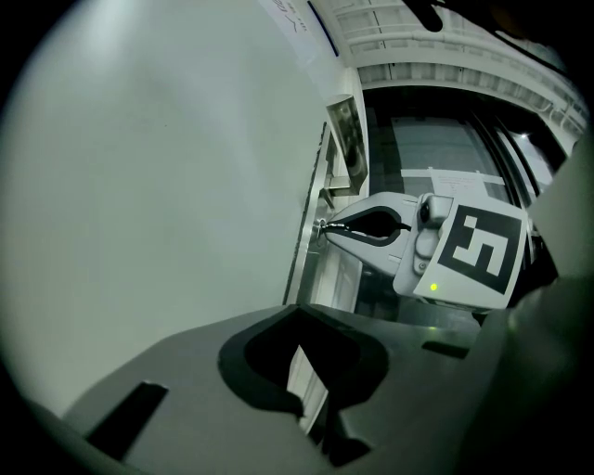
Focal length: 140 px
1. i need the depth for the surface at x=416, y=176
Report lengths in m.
0.563 metres
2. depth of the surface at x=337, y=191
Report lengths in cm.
19.8 centimetres
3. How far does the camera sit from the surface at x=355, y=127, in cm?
10.2 centimetres
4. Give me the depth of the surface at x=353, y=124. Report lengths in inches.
3.9 inches
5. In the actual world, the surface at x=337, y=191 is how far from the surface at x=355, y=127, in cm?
10.1 centimetres
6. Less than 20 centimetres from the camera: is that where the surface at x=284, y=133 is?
Yes
